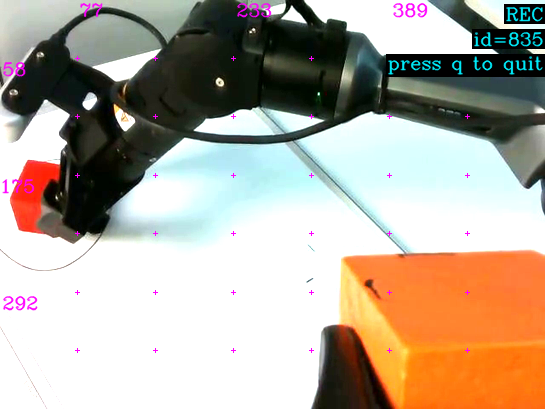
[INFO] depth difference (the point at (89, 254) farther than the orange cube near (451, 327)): 42.4 cm
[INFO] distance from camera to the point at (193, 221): 56.1 cm
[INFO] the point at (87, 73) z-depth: 40.1 cm
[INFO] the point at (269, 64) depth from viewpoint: 33.3 cm
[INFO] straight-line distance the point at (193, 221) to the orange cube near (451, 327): 48.9 cm
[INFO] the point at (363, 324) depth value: 10.3 cm
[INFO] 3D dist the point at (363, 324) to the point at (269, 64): 25.9 cm
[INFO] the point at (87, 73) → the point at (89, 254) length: 18.7 cm
